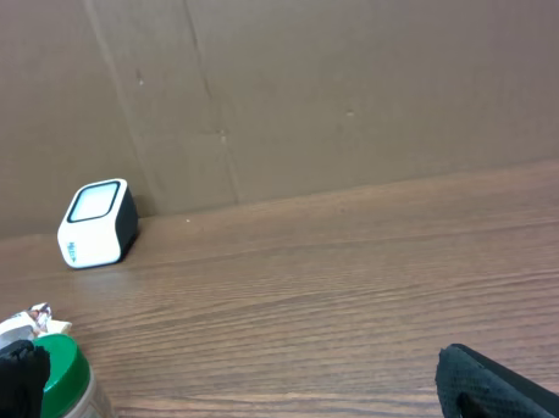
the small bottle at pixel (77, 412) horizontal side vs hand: Left
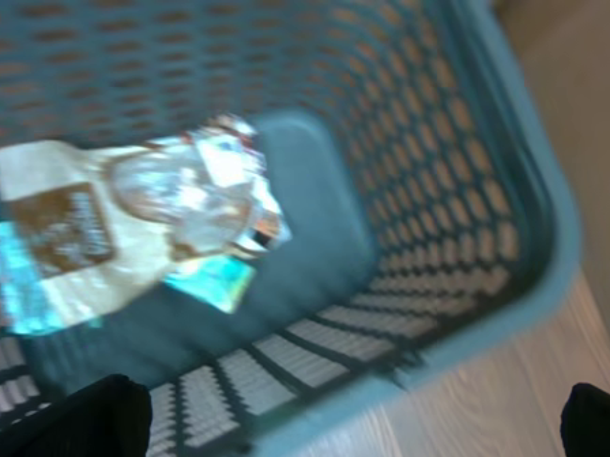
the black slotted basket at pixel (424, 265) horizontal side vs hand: Right
